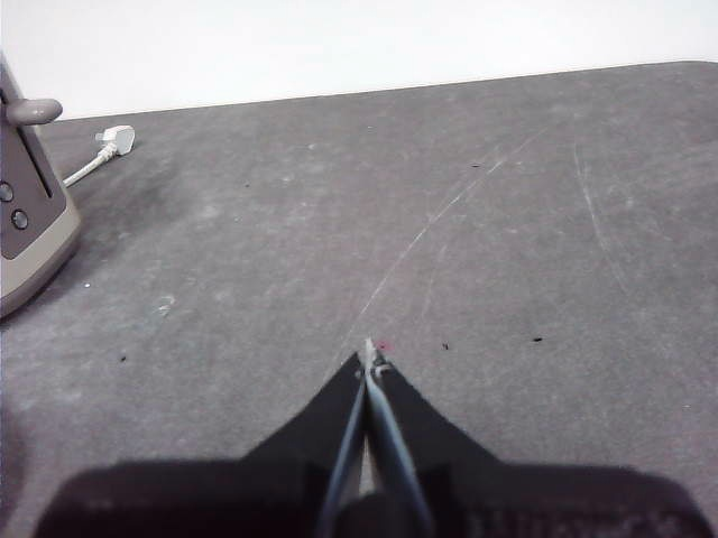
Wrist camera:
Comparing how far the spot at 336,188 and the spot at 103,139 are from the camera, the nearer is the spot at 336,188.
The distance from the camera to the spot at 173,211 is 47.3cm.
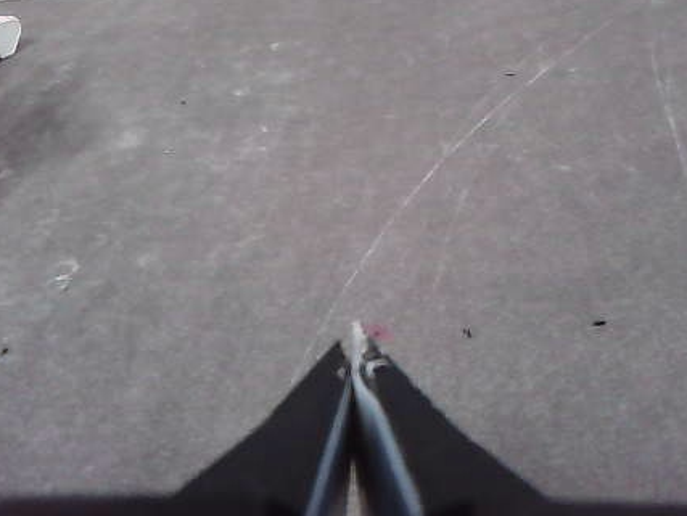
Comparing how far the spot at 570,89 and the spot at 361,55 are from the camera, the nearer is the spot at 570,89.
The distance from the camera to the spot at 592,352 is 28.0cm.
